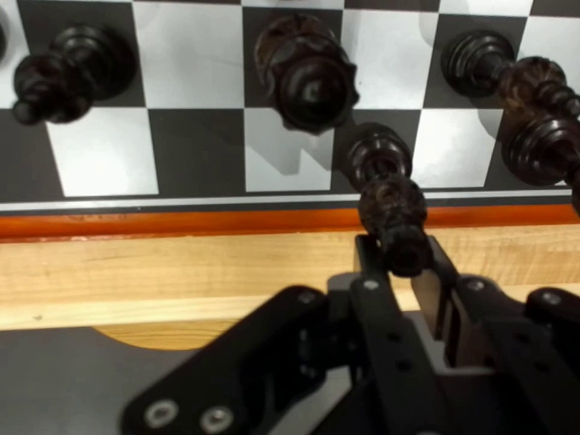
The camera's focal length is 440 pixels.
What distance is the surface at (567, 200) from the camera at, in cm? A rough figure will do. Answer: around 23 centimeters
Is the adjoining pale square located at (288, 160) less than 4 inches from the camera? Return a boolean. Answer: false
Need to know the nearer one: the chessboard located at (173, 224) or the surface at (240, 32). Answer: the surface at (240, 32)
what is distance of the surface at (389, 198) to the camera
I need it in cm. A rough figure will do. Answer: around 16 centimeters
